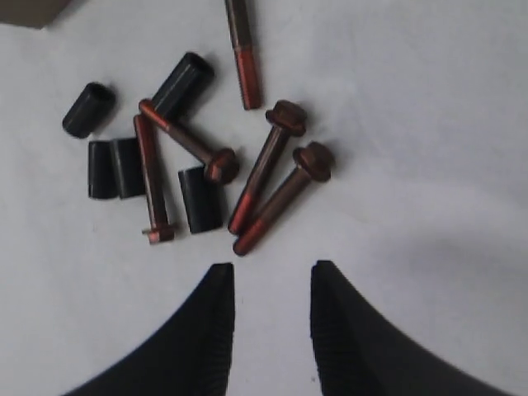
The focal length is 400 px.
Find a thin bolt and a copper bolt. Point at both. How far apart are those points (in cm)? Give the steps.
Thin bolt: pixel (246, 54), depth ~ 18.8 cm
Copper bolt: pixel (162, 231), depth ~ 21.7 cm
Offset across the image ~ 9.8 cm
Depth offset = 21.7 - 18.8 = 2.9 cm
Total distance = sqrt(offset across the image**2 + depth offset**2) = sqrt(9.8**2 + 2.9**2) = 10.2 cm
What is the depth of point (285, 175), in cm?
19.3
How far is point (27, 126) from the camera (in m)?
0.280
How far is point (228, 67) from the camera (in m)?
0.202
